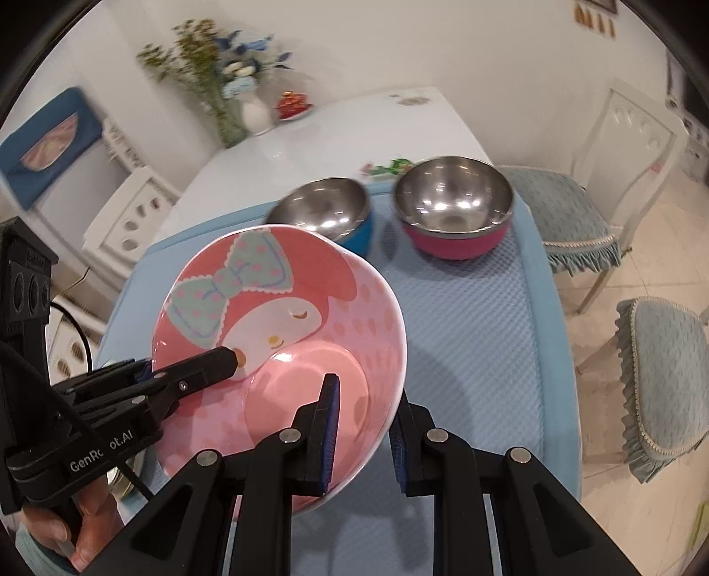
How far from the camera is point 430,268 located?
0.255m

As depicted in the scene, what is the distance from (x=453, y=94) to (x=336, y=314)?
0.892 meters

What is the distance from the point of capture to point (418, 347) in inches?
8.67

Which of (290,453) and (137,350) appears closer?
(290,453)

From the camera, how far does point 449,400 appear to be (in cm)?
19.1

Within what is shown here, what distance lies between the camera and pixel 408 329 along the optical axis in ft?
0.757

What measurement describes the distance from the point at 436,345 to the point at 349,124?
1.894 feet

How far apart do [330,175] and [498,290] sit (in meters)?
0.330

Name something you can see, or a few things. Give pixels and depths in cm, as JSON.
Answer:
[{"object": "magenta shell", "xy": [457, 213], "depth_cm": 25.0}]

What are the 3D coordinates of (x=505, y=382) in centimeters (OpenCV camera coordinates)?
(11.5, 5.3, 18.4)

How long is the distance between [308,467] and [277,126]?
92.3cm

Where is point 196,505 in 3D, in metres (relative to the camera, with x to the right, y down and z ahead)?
(-0.039, 0.046, 0.045)

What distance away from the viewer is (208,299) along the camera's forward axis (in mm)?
143

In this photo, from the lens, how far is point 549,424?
0.155 m

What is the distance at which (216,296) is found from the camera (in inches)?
5.73

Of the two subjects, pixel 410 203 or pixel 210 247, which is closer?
pixel 210 247

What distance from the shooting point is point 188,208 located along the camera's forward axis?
547 mm

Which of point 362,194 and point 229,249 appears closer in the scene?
point 229,249
